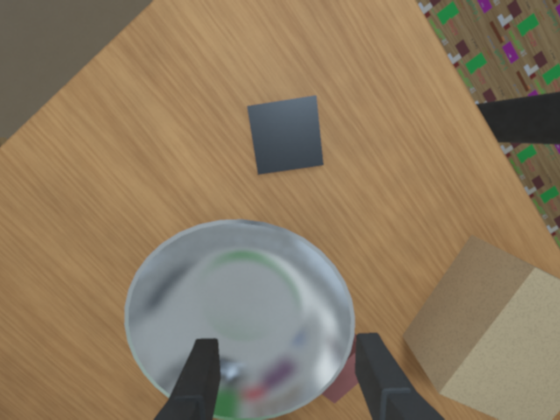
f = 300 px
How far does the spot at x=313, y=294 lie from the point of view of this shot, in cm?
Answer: 24.6 centimeters
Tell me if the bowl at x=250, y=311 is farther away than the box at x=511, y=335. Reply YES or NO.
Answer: YES
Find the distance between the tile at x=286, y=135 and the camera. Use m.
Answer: 0.221 meters
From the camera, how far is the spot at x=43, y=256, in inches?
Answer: 9.7 inches
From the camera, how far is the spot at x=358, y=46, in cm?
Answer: 21.2 centimeters
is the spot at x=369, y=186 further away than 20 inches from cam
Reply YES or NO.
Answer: NO
